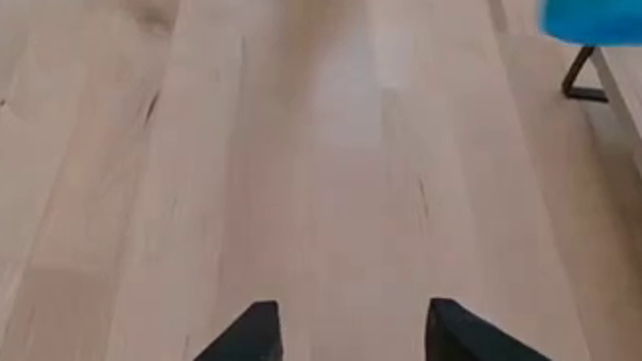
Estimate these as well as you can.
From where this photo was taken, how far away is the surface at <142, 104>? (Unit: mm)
391

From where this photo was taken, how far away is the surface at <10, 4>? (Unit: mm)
439

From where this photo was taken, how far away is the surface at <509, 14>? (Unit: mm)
519

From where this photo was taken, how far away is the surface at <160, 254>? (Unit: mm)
321

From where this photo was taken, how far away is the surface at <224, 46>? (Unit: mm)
441

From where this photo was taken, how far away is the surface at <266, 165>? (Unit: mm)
372

